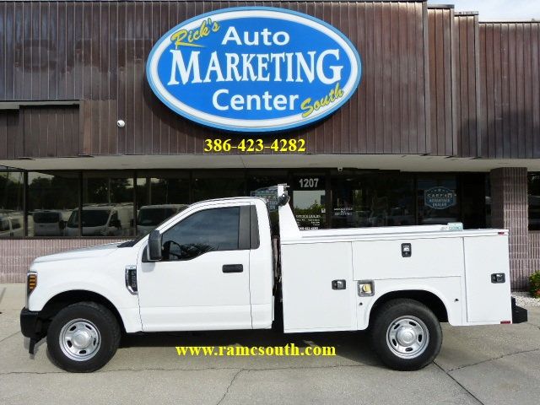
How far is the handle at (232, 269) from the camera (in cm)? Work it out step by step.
Edge pixels: (222, 269), (243, 268)
Physical size: about 23.0 cm
Apparent size = sqrt((243 - 222)^2 + (269 - 268)^2) = 21 px
Focal length: about 440 px
Distance from the camera = focal length * physical size / apparent size = 440 * 23.0 / 21 = 481.9 cm
